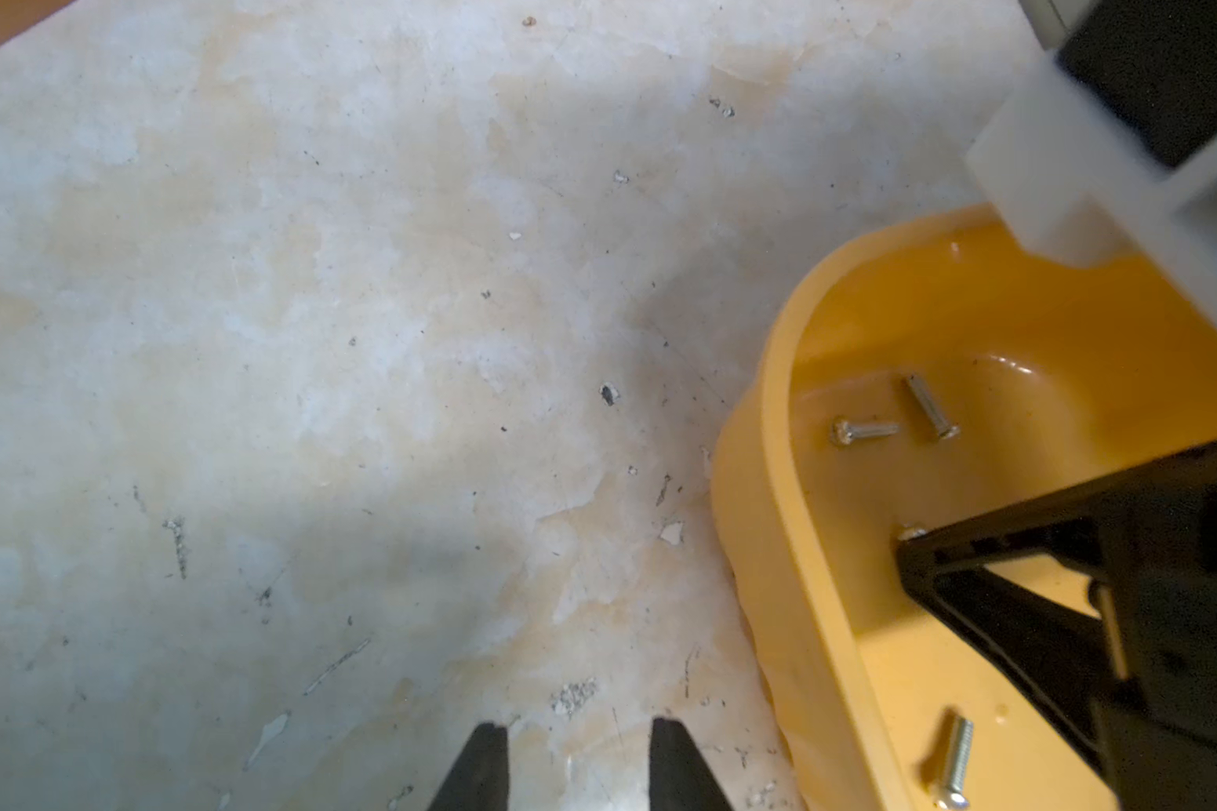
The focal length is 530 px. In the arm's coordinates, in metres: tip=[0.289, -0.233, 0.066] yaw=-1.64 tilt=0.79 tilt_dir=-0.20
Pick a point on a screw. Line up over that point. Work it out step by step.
Screw: at (949, 796)
Where the gripper would land: (575, 700)
Error right in the image: about 0.105 m
Error up in the image: about -0.025 m
Image right, in the arm's axes = (cos(yaw), sin(yaw)) = (cos(-1.64), sin(-1.64)) = (-0.069, -0.998)
Image up, in the arm's axes = (-sin(yaw), cos(yaw)) = (0.998, -0.069)
Move = error right * image right + error up * image up = 0.105 * (-0.069, -0.998) + (-0.025) * (0.998, -0.069) = (-0.032, -0.103) m
Goal = tip + move = (0.289, -0.233) + (-0.032, -0.103) = (0.257, -0.336) m
Length of the move = sqrt((-0.032)^2 + (-0.103)^2) = 0.108 m
Lined up already (within 0.02 m)? 0.108 >= 0.02, so no
